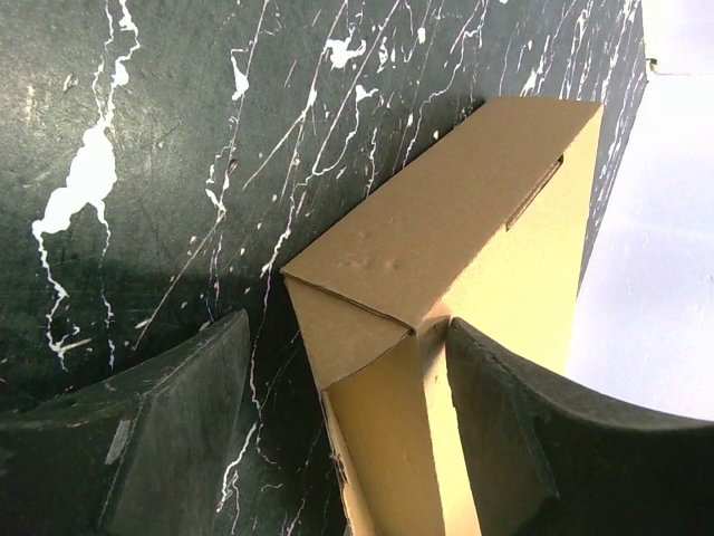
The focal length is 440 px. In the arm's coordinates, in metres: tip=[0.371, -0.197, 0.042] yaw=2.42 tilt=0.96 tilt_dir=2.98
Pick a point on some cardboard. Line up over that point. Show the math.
Cardboard: at (472, 235)
Where the gripper would land: (343, 326)
Gap right in the picture ≈ 0.043 m
Gap up in the picture ≈ 0.027 m
Picture right, in the arm's axes = (cos(yaw), sin(yaw)) = (cos(2.42), sin(2.42)) = (-0.751, 0.661)
Picture up, in the arm's axes = (-sin(yaw), cos(yaw)) = (-0.661, -0.751)
Move = gap right · picture right + gap up · picture up = 0.043 · (-0.751, 0.661) + 0.027 · (-0.661, -0.751) = (-0.050, 0.008) m
Goal = tip + move = (0.371, -0.197) + (-0.050, 0.008) = (0.321, -0.189) m
Length of the move = √((-0.050)² + 0.008²) = 0.051 m
Lined up before the move (within 0.02 m)? 0.051 ≥ 0.02, so no
